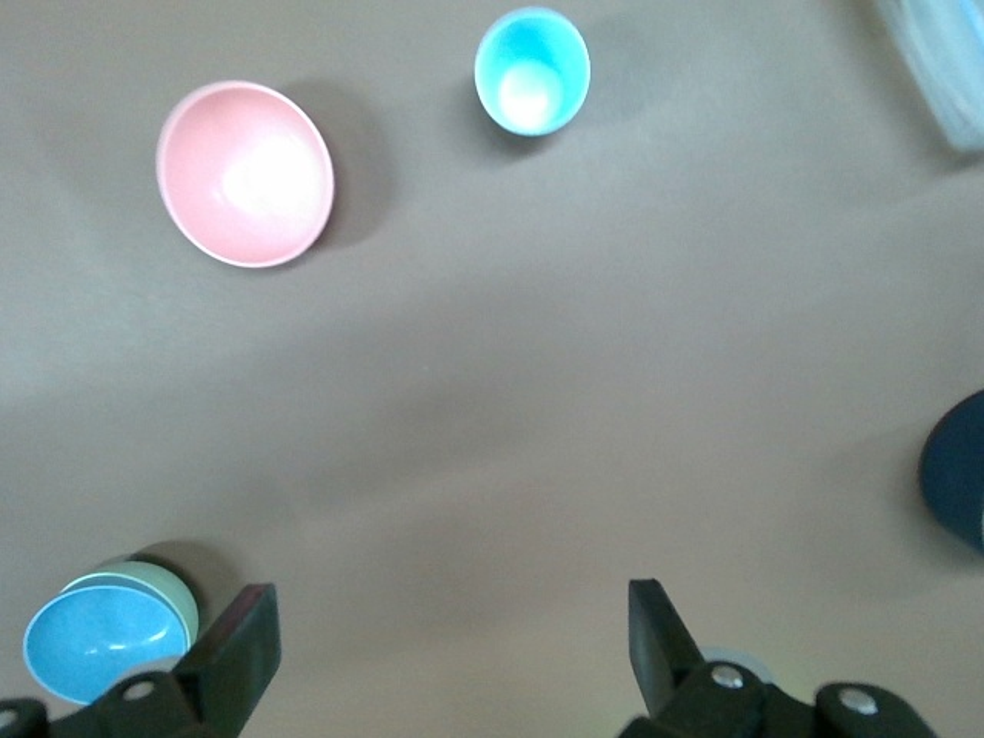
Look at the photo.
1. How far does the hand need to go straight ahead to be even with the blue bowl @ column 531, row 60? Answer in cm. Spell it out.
Thirty-three centimetres
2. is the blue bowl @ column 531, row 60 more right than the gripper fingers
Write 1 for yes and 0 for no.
1
